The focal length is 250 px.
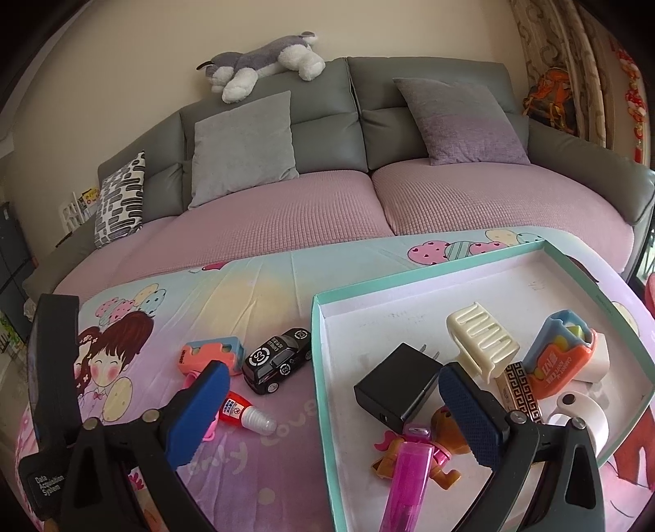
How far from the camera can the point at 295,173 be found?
0.738 meters

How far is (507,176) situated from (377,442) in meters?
0.689

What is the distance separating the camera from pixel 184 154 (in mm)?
909

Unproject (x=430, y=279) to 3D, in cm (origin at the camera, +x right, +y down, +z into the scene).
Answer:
(9.7, -0.9, 23.7)

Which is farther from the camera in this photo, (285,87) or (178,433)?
(285,87)

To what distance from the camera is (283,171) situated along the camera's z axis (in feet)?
2.386

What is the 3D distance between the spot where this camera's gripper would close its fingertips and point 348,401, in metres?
0.068

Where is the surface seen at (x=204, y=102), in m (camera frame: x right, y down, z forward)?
(-0.566, -0.825, 0.779)

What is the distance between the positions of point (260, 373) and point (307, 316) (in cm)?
8.5

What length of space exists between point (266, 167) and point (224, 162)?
154 millimetres

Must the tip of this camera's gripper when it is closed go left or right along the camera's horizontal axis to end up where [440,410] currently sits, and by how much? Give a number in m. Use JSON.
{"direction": "right", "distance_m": 0.065}

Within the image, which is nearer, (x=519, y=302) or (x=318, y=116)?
(x=519, y=302)

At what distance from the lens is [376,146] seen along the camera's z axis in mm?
791

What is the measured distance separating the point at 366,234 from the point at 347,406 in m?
0.313

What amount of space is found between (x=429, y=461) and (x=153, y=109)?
173.3cm

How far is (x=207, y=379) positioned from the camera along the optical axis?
0.291 ft

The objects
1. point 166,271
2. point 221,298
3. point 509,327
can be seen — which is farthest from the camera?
point 166,271

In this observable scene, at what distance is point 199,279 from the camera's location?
1.180 ft

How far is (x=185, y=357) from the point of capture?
0.215m

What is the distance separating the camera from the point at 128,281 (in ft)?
1.548

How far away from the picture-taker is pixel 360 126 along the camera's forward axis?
2.633ft

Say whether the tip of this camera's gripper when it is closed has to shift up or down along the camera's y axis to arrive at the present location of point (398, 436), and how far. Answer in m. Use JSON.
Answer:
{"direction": "down", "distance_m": 0.054}

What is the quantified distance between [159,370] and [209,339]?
82mm

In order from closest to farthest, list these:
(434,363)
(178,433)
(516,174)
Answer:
1. (178,433)
2. (434,363)
3. (516,174)

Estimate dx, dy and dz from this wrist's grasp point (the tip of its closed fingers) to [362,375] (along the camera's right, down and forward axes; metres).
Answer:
(0.023, 0.032, 0.063)

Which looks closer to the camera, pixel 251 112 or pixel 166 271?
pixel 166 271

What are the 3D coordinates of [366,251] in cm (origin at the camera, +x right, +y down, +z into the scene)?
(4.5, -5.1, 33.0)
